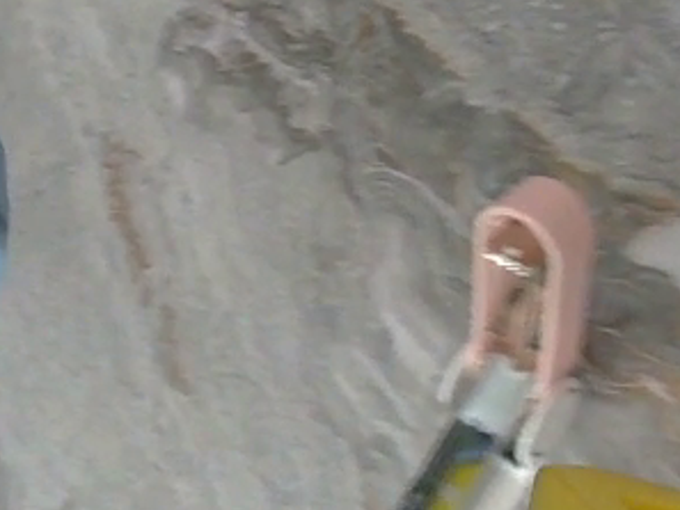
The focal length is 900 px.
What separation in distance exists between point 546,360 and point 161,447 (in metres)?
0.15

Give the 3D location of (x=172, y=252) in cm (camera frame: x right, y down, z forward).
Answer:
(-6.4, -0.1, 33.8)

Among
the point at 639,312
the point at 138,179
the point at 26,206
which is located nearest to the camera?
the point at 639,312

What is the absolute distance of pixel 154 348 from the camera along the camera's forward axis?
0.33 meters

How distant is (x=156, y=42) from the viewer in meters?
0.38

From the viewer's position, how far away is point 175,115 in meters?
0.36

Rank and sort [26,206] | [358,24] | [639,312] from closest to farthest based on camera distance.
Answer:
1. [639,312]
2. [358,24]
3. [26,206]

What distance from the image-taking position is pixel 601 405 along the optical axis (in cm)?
25.3

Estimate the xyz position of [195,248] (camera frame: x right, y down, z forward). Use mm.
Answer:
(-54, -3, 333)

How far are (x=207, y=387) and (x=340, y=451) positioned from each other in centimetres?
5.6

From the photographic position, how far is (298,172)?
0.32 meters

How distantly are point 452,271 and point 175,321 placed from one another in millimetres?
106

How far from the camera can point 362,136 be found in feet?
1.03

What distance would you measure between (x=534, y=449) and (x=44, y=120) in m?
0.27

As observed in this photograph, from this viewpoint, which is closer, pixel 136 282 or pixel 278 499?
pixel 278 499

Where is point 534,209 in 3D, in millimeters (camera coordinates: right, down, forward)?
(43, -10, 204)

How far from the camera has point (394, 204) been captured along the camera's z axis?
300mm

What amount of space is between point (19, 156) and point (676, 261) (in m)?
0.28

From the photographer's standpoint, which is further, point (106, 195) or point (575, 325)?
point (106, 195)

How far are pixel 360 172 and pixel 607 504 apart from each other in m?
0.23

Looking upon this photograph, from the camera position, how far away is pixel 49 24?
1.369 feet

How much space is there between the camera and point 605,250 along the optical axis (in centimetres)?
26.4

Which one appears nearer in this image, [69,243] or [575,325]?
[575,325]
